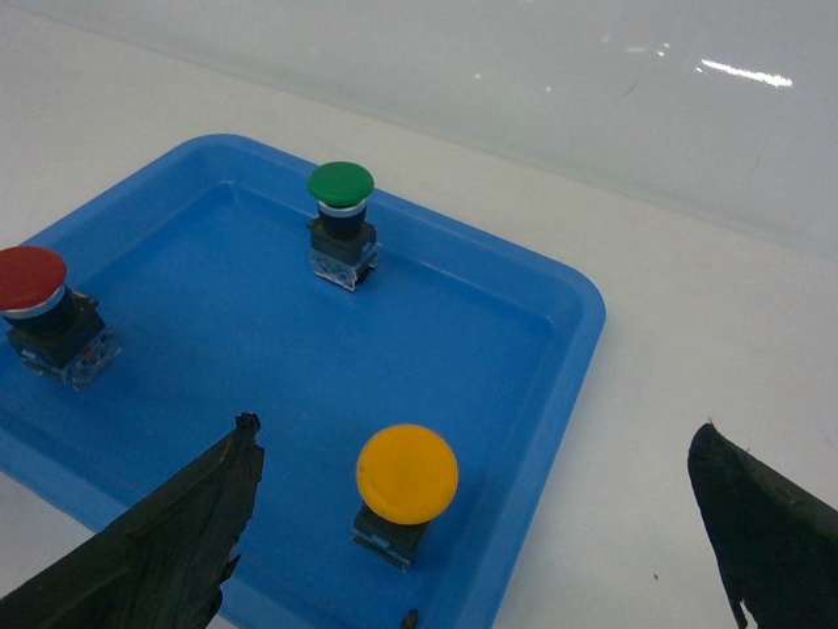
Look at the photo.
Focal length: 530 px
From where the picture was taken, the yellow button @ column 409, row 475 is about 19.3 centimeters away.
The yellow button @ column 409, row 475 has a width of 3.7 centimeters.
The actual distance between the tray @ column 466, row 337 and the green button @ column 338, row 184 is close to 12.0 centimeters.
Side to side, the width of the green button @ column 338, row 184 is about 3.6 centimeters.
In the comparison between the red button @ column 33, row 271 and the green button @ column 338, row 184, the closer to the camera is the red button.
